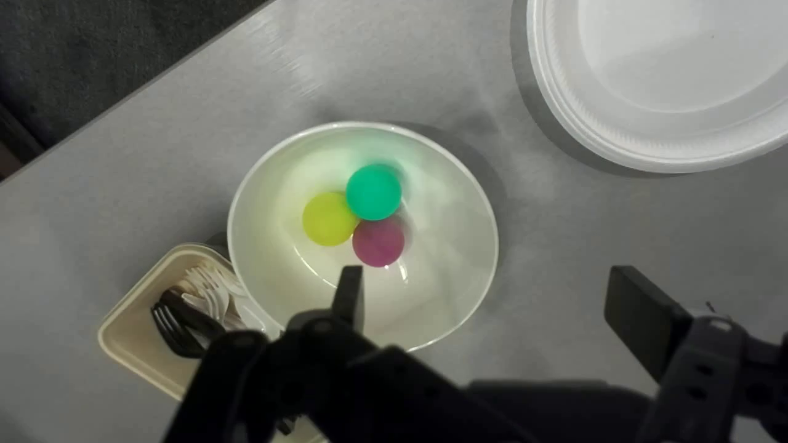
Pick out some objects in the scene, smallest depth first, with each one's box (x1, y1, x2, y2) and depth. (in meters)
- white plastic plate: [528, 0, 788, 173]; 0.304 m
- green ball: [345, 164, 401, 221]; 0.316 m
- yellow ball: [302, 192, 359, 246]; 0.329 m
- purple ball: [352, 217, 405, 267]; 0.333 m
- white plastic fork: [186, 268, 227, 322]; 0.383 m
- black plastic fork: [151, 288, 225, 359]; 0.394 m
- white plastic fork: [196, 266, 231, 321]; 0.394 m

